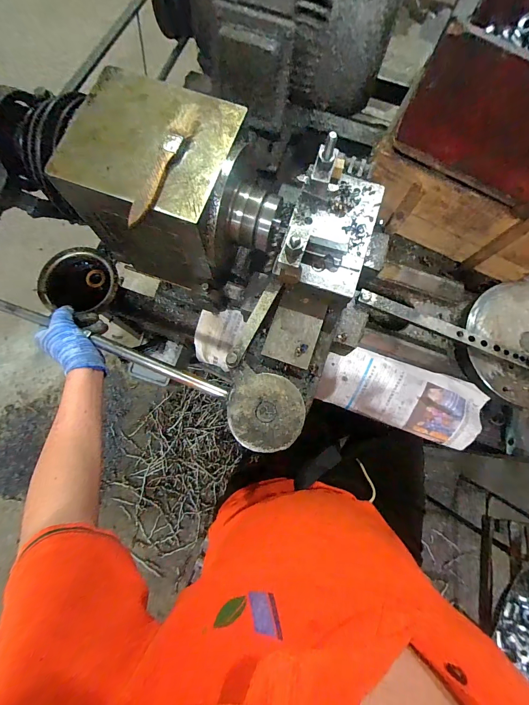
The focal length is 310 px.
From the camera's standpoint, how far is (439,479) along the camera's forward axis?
1261 millimetres

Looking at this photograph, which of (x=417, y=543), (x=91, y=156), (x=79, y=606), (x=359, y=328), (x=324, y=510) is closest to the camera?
(x=79, y=606)

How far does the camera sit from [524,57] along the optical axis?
1.091 ft

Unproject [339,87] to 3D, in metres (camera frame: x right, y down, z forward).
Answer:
(0.119, -0.422, 0.496)

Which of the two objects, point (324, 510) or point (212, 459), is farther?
point (212, 459)

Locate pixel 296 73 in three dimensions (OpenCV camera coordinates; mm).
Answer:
(50, -440, 492)

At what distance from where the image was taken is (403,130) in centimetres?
45.7

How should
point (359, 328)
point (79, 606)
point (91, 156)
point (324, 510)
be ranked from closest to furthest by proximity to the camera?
point (79, 606), point (91, 156), point (324, 510), point (359, 328)

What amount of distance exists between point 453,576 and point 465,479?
0.350m

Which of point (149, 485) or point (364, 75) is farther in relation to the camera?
point (149, 485)

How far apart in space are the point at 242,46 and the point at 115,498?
1334 millimetres

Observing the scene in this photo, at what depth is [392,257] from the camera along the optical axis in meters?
0.646

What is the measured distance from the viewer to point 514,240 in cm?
52.4

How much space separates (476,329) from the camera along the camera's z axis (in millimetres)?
461

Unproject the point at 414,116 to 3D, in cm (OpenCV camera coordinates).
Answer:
(20.7, -32.5, 43.1)

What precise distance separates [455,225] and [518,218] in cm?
9.0

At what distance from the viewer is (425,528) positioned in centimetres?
119.8

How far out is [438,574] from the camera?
1150 mm

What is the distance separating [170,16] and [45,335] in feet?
1.857

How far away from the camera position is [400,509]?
570mm

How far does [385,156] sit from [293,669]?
2.032ft

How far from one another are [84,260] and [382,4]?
58.8 cm

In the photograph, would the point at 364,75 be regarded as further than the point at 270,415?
Yes
